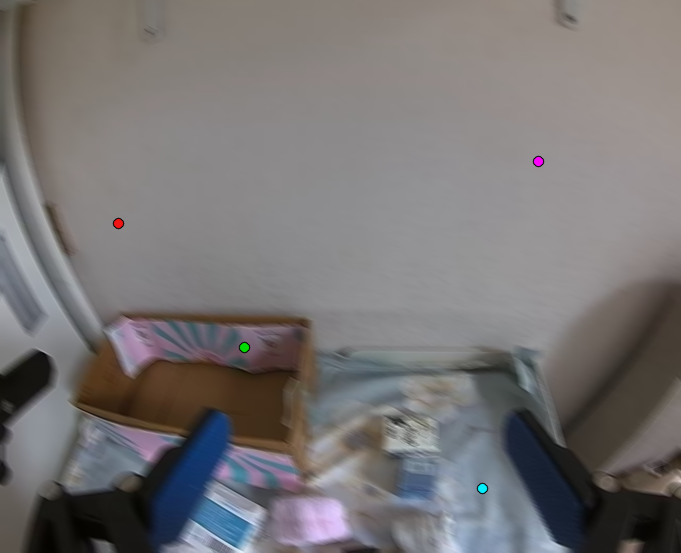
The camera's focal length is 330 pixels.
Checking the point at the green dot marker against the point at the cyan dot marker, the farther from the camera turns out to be the point at the green dot marker.
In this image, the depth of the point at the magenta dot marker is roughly 329 mm.
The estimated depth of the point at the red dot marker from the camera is 422 mm.
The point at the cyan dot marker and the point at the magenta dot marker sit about 430 mm from each other.
